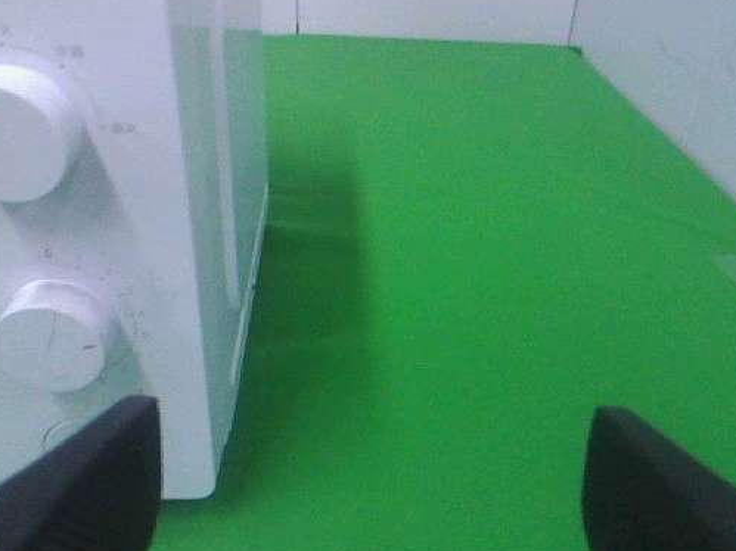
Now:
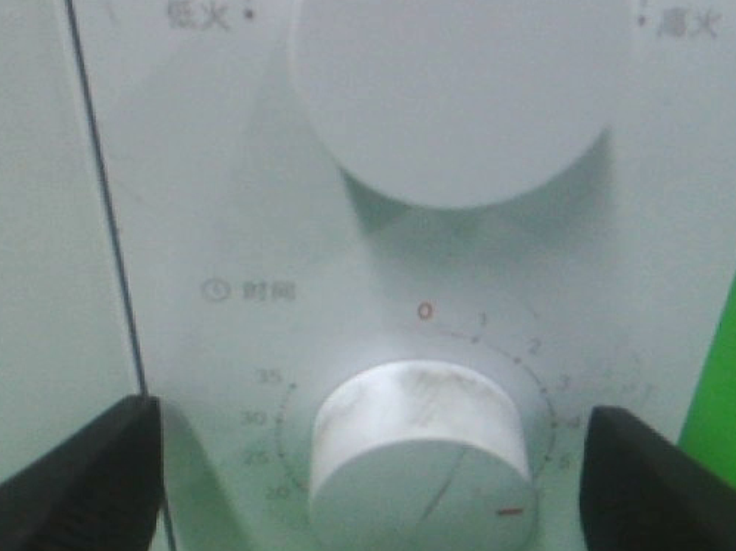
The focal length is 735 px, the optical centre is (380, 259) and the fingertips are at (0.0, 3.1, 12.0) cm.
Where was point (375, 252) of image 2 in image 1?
[15, 224]
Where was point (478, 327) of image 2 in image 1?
[77, 262]
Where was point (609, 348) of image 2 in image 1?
[146, 273]
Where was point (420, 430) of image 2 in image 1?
[36, 305]
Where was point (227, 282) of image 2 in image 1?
out of view
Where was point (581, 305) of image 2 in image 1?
[125, 250]
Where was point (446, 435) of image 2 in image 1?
[45, 308]
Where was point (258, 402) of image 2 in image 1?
out of view
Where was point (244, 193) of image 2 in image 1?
out of view
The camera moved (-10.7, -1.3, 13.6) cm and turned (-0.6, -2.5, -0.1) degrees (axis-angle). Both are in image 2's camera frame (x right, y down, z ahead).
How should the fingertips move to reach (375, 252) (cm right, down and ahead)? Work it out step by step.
Match in image 1: (15, 224)
Lens distortion: small
Corrected for the turn = (15, 224) rotated by (0.6, 2.5, 0.1) degrees = (54, 216)
Disparity in x = 54 - 375 = -321 px
Pixels from centre = 54 - 380 = -326 px
Depth = (focal length × move right - pixels from centre × move ahead) / disparity = (735 × (-10.7) - (-326) × 13.6) / (-321) = (-7864.5 - (-4433.6)) / (-321) = -3430.9 / (-321) = 10.7 cm
Right of the camera = (x - centre x) × depth / focal length = (375 - 380) × 10.7 / 735 = -0.1 cm
Down from the camera = (y - centre y) × depth / focal length = (252 - 259) × 10.7 / 735 = -0.1 cm
From the fingertips = (right, down, depth) - fingertips = (-0.1, -0.1, 10.7) - (0.0, 3.1, 12.0) = (-0.1, -3.2, -1.3) cm
Between the fingers? no
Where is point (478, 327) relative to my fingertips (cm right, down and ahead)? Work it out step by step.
Match in image 1: (77, 262)
Lens distortion: small
Corrected for the turn = (77, 262) rotated by (0.6, 2.5, 0.1) degrees = (114, 254)
Disparity in x = 114 - 478 = -364 px
Pixels from centre = 114 - 380 = -266 px
Depth = (focal length × move right - pixels from centre × move ahead) / disparity = (735 × (-10.7) - (-266) × 13.6) / (-364) = (-7864.5 - (-3617.6)) / (-364) = -4246.9 / (-364) = 11.7 cm
Right of the camera = (x - centre x) × depth / focal length = (478 - 380) × 11.7 / 735 = 1.6 cm
Down from the camera = (y - centre y) × depth / focal length = (327 - 259) × 11.7 / 735 = 1.1 cm
From the fingertips = (right, down, depth) - fingertips = (1.6, 1.1, 11.7) - (0.0, 3.1, 12.0) = (1.6, -2.0, -0.3) cm
Between the fingers? no
